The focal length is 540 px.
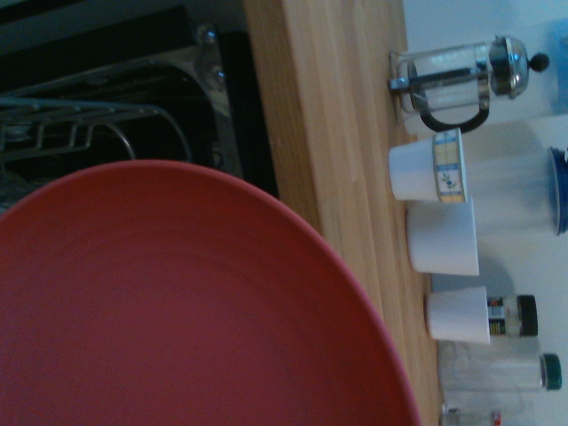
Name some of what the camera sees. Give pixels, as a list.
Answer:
- plate (178,311)

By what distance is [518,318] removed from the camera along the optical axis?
32.65 inches

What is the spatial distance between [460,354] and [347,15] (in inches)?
25.28

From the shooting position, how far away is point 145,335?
0.620ft

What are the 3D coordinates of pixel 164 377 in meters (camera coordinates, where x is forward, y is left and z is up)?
(0.186, 0.041, -0.058)

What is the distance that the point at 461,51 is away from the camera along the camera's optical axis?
2.246ft

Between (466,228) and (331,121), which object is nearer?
(331,121)

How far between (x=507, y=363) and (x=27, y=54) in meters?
0.819

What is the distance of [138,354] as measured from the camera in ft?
0.617

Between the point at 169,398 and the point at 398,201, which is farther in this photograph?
the point at 398,201

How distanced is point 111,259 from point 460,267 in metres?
0.554

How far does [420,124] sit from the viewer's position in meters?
0.787

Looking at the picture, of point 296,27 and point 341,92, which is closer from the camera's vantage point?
point 296,27

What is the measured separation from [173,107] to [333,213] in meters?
0.155

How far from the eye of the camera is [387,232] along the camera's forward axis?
575 mm

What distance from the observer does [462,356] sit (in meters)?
0.908

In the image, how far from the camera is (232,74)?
1.229 ft

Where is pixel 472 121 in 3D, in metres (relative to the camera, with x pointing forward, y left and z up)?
(0.751, -0.260, 0.121)
